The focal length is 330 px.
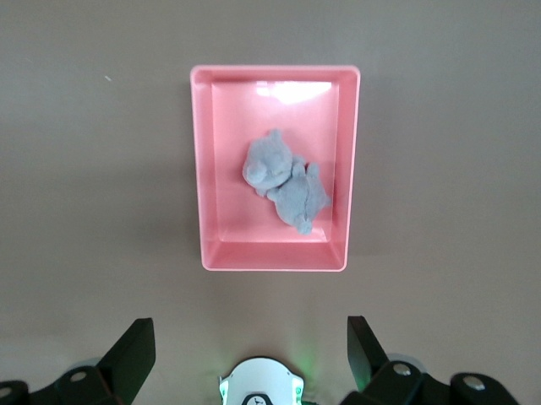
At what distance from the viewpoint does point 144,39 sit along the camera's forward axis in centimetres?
53.7

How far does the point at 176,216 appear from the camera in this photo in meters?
0.627

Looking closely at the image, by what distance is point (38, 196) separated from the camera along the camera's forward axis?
0.619 meters

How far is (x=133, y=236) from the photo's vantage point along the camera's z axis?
2.100ft

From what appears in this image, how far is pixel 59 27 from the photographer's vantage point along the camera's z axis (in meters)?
0.534

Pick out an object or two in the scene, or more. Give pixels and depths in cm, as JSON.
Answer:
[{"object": "plush toy", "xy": [281, 180], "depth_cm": 54.8}]

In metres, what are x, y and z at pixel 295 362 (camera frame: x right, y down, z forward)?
(0.051, 0.352, 0.722)

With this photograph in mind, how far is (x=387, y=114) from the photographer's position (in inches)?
22.27

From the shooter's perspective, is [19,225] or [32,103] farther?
[19,225]

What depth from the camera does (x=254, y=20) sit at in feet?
1.729

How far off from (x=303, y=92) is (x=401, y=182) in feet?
0.792

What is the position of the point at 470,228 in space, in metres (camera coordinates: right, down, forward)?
(0.380, 0.047, 0.623)

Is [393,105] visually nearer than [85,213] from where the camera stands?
Yes

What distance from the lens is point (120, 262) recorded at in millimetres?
657

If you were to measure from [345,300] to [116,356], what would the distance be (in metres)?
0.613

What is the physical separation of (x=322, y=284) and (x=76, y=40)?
62.4cm

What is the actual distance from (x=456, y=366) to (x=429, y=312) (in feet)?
0.527

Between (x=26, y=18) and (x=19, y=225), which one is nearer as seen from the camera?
(x=26, y=18)
